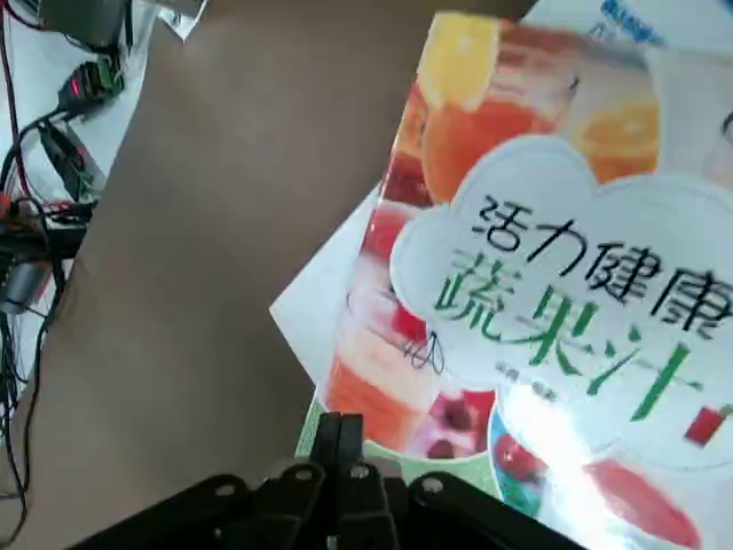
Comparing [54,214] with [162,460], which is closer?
[162,460]

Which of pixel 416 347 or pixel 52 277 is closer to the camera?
pixel 416 347

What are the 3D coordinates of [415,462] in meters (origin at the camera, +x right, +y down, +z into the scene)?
(0.021, 0.081, 0.194)

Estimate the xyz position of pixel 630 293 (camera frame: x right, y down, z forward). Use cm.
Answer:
(8.6, 0.6, 14.5)

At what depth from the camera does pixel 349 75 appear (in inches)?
9.88

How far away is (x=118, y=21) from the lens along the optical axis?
0.36 meters

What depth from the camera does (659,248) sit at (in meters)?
0.14

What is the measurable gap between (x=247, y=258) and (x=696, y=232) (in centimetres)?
25.6

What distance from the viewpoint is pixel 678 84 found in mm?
134

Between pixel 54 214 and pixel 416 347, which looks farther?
pixel 54 214

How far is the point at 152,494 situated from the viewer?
41.8 centimetres

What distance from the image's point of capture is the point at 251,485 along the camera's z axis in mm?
339

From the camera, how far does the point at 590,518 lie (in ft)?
0.52

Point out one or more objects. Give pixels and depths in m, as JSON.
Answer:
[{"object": "book", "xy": [550, 275], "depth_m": 0.157}]

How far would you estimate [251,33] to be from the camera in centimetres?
28.7

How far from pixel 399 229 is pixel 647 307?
0.307 ft

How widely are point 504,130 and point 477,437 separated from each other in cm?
11.9

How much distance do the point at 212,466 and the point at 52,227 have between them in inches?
11.78
